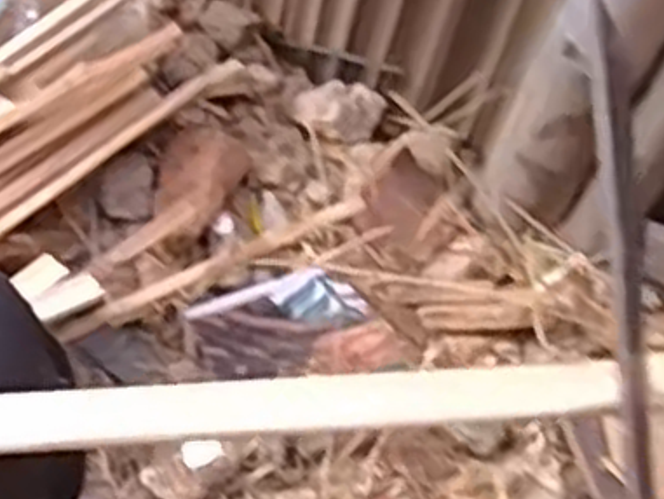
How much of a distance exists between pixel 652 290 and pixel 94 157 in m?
0.440

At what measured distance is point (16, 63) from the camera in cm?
89.3

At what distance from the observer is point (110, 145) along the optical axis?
896 millimetres

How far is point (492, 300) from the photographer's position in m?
0.904

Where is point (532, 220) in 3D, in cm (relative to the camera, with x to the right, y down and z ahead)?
(15.8, -2.3, 95.3)

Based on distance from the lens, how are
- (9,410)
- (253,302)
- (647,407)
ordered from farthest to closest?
(253,302) > (647,407) > (9,410)

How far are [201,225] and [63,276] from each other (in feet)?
0.460

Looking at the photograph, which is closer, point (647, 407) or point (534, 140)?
point (647, 407)

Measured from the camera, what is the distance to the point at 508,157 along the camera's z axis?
3.057 feet

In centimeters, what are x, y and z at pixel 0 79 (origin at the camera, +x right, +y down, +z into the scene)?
(-26.0, -13.4, 88.8)

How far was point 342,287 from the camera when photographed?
91.2cm

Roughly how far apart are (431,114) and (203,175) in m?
0.200

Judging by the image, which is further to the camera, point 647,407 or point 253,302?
point 253,302

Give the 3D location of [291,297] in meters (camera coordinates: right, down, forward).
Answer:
(-0.032, 0.037, 0.907)

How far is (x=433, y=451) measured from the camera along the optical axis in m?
0.885

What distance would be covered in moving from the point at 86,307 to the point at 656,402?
1.479 feet

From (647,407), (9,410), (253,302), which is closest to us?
(9,410)

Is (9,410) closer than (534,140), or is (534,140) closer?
(9,410)

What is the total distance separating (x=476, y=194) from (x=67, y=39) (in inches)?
14.28

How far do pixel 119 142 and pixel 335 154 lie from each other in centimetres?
19.0

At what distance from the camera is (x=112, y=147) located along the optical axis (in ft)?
2.942

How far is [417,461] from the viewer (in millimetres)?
880

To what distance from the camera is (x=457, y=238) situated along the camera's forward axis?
0.963 meters
